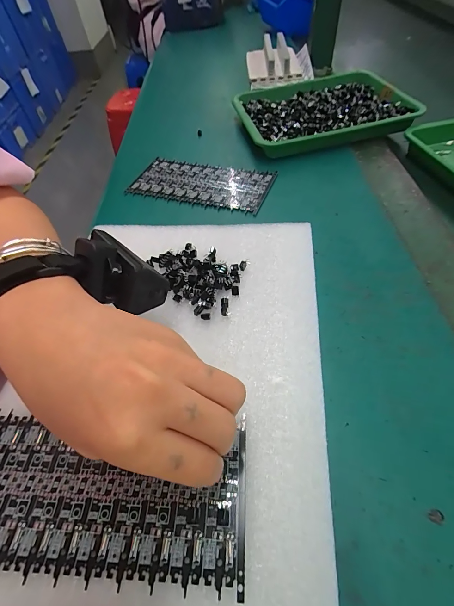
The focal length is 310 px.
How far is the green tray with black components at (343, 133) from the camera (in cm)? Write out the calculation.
Edge pixels: (248, 136), (421, 103)
True span ≈ 24.6 cm
Span in the image = sqrt((421 - 248)^2 + (136 - 103)^2) = 176 px
Depth = focal length * true span / span in the image = 310 * 24.6 / 176 = 43.3 cm
